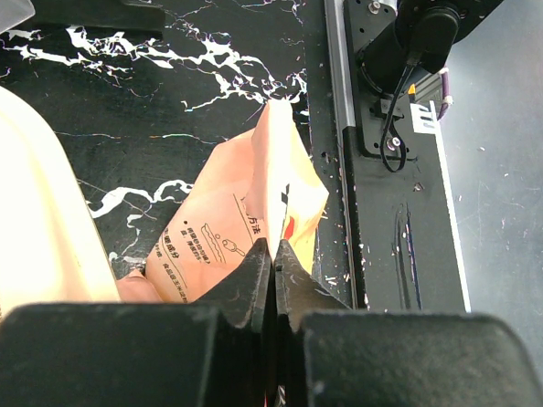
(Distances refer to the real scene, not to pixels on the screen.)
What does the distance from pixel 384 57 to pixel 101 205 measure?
291 mm

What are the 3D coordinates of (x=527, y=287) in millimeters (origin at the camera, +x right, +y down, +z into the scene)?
(295, 97, 403)

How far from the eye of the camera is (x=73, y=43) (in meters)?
0.287

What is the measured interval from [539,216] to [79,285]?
0.512 metres

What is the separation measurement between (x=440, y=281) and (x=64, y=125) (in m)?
0.368

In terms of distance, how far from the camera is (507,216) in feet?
1.381

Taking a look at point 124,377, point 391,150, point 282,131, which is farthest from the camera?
point 391,150

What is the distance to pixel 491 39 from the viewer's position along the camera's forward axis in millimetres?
503

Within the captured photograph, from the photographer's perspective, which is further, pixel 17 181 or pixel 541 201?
pixel 541 201

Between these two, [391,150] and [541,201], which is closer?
[391,150]

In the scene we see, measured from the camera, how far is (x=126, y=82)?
0.295 m

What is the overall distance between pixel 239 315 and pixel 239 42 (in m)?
0.328

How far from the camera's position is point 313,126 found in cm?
37.2

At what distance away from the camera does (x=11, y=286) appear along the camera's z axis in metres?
0.133

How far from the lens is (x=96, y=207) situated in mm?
264

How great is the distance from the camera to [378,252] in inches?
13.51

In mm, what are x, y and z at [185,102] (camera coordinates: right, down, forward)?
(-75, -88, 310)

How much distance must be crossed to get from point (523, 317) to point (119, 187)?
1.432 ft

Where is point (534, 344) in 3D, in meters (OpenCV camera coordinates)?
(0.290, 0.156, 0.385)

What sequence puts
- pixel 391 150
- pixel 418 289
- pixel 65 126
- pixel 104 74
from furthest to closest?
pixel 391 150
pixel 418 289
pixel 104 74
pixel 65 126

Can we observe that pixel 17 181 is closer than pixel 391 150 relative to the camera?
Yes

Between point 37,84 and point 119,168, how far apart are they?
3.43 inches

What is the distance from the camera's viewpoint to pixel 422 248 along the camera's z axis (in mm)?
361
